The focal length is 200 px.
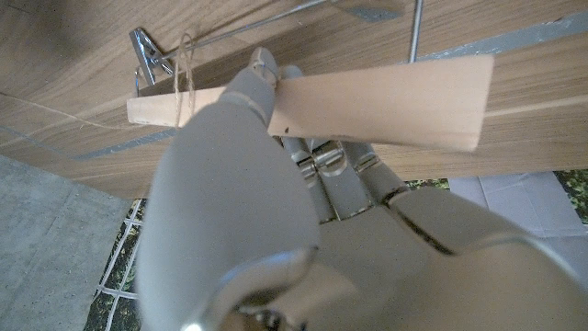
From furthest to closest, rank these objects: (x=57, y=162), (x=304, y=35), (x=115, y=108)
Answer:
(x=57, y=162)
(x=115, y=108)
(x=304, y=35)

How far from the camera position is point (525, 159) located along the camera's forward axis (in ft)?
1.074

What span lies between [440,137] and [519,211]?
1.376 feet

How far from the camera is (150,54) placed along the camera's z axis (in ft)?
0.762

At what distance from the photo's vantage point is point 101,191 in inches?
29.46

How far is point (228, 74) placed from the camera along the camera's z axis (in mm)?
250

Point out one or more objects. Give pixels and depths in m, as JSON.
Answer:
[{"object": "wooden slat", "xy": [368, 101], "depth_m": 0.095}]

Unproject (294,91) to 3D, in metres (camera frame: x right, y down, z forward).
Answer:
(0.003, -0.041, 0.114)

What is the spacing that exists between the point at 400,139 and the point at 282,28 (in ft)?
0.545

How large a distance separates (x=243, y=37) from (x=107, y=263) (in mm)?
859

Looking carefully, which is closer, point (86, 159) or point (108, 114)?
point (108, 114)

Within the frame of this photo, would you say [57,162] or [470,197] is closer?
[470,197]

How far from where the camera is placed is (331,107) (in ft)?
0.344

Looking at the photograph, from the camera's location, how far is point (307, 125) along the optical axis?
0.114 m

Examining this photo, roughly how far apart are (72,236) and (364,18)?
971 mm

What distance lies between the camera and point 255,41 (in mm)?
212

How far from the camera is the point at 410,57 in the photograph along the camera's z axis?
208 mm

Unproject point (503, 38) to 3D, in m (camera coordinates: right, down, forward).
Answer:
(0.193, -0.110, 0.186)
